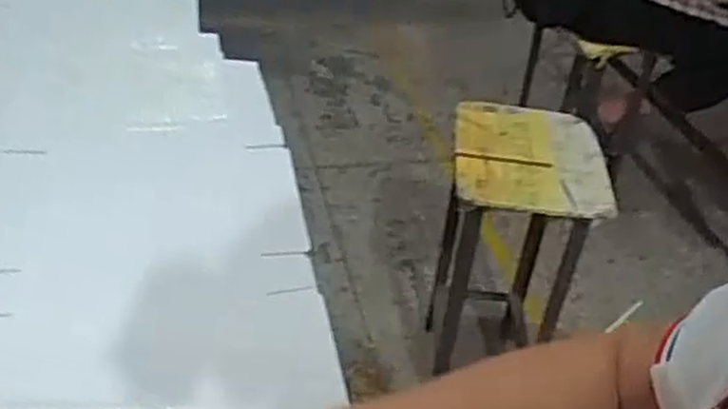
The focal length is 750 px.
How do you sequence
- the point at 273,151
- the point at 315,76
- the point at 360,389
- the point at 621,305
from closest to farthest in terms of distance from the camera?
1. the point at 273,151
2. the point at 360,389
3. the point at 621,305
4. the point at 315,76

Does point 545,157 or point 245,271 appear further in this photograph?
point 545,157

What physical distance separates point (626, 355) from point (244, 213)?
515mm

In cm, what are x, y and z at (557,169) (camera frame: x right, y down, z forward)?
(29.7, -5.3, 115.5)

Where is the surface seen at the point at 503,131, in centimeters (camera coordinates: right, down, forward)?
(22.9, -11.9, 123.7)

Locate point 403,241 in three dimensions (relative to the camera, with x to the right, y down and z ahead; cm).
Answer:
(9.5, 8.8, 181.5)

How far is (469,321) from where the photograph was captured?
1.578 m

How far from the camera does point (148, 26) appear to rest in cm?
114.0

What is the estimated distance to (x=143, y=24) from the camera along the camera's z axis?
1.139 meters

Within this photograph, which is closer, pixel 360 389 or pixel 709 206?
pixel 360 389

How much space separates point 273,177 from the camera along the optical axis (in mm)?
823

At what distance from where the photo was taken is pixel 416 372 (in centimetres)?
143.1

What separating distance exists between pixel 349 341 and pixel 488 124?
55.7 cm

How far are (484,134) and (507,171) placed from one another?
0.382 ft

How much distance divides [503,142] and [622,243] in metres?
0.700

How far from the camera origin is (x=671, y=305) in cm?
170.1

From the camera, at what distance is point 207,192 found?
0.841 meters

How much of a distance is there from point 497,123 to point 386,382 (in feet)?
1.844

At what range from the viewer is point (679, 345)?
0.343 m

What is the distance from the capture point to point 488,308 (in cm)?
155.0

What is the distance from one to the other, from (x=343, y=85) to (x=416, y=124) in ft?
0.841

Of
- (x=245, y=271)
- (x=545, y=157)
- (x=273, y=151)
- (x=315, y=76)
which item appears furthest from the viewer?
(x=315, y=76)

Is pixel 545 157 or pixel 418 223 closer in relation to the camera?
pixel 545 157
